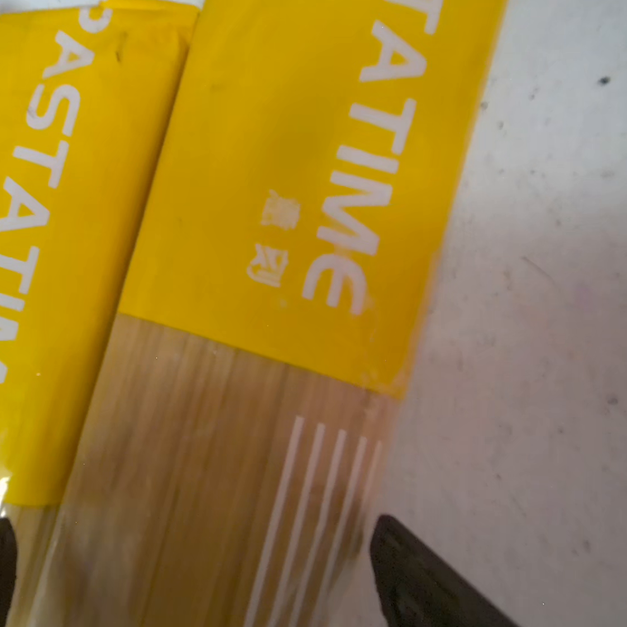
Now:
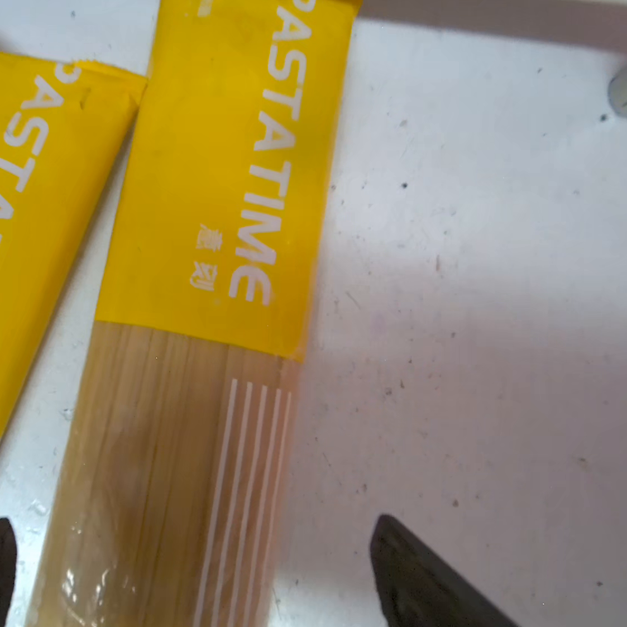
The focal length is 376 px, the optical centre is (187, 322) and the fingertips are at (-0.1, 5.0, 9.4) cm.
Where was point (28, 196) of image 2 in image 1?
[64, 192]
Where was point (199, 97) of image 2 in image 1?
[276, 9]
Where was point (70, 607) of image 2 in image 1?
out of view
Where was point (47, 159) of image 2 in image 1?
[82, 138]
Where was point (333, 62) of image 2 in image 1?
out of view
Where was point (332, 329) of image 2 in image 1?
[505, 315]
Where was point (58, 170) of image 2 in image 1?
[97, 150]
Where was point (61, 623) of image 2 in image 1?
out of view
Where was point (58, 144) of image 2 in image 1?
[94, 115]
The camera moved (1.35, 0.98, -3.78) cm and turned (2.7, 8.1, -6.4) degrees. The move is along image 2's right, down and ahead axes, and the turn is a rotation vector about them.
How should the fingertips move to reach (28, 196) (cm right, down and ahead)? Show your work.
Match in image 1: (64, 192)
Lens distortion: small
Without the rotation = (64, 192) rotated by (-2.7, -8.1, 6.4) degrees = (20, 189)
Shift in x = 20 - 28 = -8 px, too small to triangulate
Depth: about 14.2 cm
Right of the camera: about -6.0 cm
Down from the camera: about -4.5 cm
Offset = (right, down, depth) - fingertips = (-6.0, -4.5, 14.2) - (-0.1, 5.0, 9.4) = (-5.9, -9.5, 4.8) cm
Between the fingers? no
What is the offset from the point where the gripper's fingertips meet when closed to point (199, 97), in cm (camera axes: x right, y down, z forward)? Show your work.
Match in image 1: (276, 9)
Lens distortion: small
Without the rotation = (276, 9) rotated by (-2.7, -8.1, 6.4) degrees = (250, 54)
Shift in x = 250 - 199 = 51 px
Pixels from centre = 250 - 187 = 63 px
Depth = (focal length * move right - pixels from centre * move ahead) / shift = (376 * 1.35 - 63 * (-3.78)) / 51 = (507.6 - (-238.14)) / 51 = 745.74 / 51 = 14.6 cm
Right of the camera: about 0.5 cm
Down from the camera: about -8.2 cm
Offset = (right, down, depth) - fingertips = (0.5, -8.2, 14.6) - (-0.1, 5.0, 9.4) = (0.6, -13.2, 5.2) cm
Between the fingers? no
